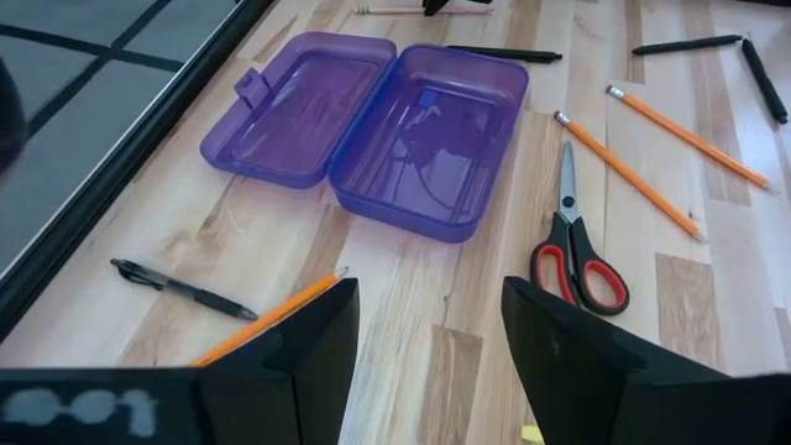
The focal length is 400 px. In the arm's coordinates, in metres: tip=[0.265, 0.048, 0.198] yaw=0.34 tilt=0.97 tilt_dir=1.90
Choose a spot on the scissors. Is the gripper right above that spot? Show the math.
Scissors: at (566, 242)
Spot straight below the gripper: (408, 425)
Error right in the picture ≈ 0.137 m
Error up in the picture ≈ 0.139 m
Picture right, in the arm's axes = (cos(yaw), sin(yaw)) = (cos(0.34), sin(0.34)) = (0.943, 0.333)
Picture up, in the arm's axes = (-sin(yaw), cos(yaw)) = (-0.333, 0.943)
Move = error right * picture right + error up * picture up = 0.137 * (0.943, 0.333) + 0.139 * (-0.333, 0.943) = (0.083, 0.177) m
New position = tip + move = (0.265, 0.048) + (0.083, 0.177) = (0.348, 0.225) m
Length of the move = sqrt(0.083^2 + 0.177^2) = 0.195 m
Lined up (within 0.02 m)? 0.195 >= 0.02, so no
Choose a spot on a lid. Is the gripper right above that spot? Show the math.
Lid: at (270, 142)
Spot straight below the gripper: (408, 425)
Error right in the picture ≈ -0.140 m
Error up in the picture ≈ 0.262 m
Picture right, in the arm's axes = (cos(yaw), sin(yaw)) = (cos(0.34), sin(0.34)) = (0.943, 0.333)
Picture up, in the arm's axes = (-sin(yaw), cos(yaw)) = (-0.333, 0.943)
Move = error right * picture right + error up * picture up = -0.140 * (0.943, 0.333) + 0.262 * (-0.333, 0.943) = (-0.219, 0.200) m
New position = tip + move = (0.265, 0.048) + (-0.219, 0.200) = (0.046, 0.248) m
Length of the move = sqrt((-0.219)^2 + 0.200^2) = 0.297 m
Lined up (within 0.02 m)? 0.297 >= 0.02, so no
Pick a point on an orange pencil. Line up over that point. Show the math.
Orange pencil: at (575, 129)
Spot straight below the gripper: (408, 425)
Error right in the picture ≈ 0.177 m
Error up in the picture ≈ 0.277 m
Picture right, in the arm's axes = (cos(yaw), sin(yaw)) = (cos(0.34), sin(0.34)) = (0.943, 0.333)
Picture up, in the arm's axes = (-sin(yaw), cos(yaw)) = (-0.333, 0.943)
Move = error right * picture right + error up * picture up = 0.177 * (0.943, 0.333) + 0.277 * (-0.333, 0.943) = (0.075, 0.320) m
New position = tip + move = (0.265, 0.048) + (0.075, 0.320) = (0.340, 0.368) m
Length of the move = sqrt(0.075^2 + 0.320^2) = 0.329 m
Lined up before the move (within 0.02 m)? 0.329 >= 0.02, so no
